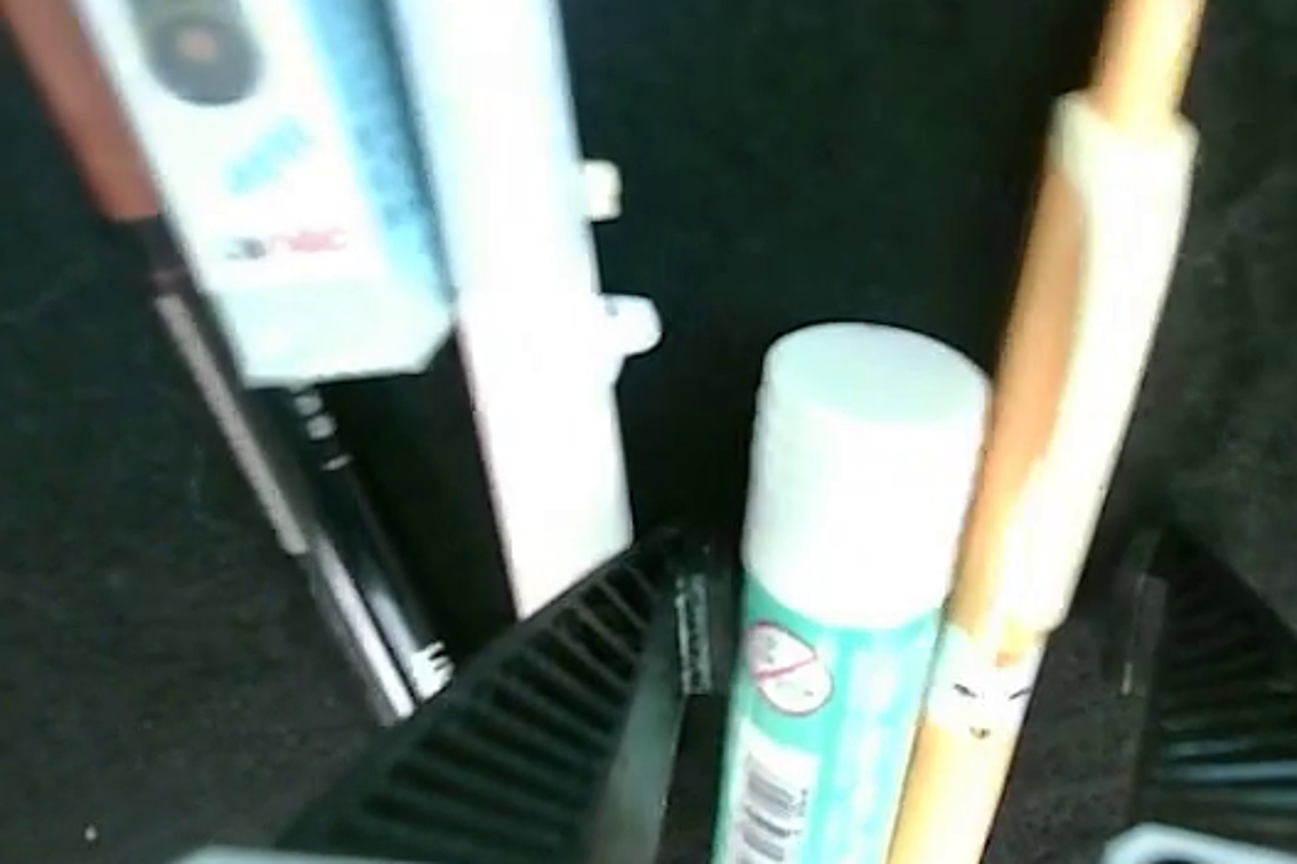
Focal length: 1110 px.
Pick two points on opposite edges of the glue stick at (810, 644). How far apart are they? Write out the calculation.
True span: about 2.3 cm
Endpoints: (742, 637), (930, 658)
Span in pixels = sqrt((930 - 742)^2 + (658 - 637)^2) = 189 px
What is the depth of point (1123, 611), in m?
0.141
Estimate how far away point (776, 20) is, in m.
0.113
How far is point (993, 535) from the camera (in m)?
0.132
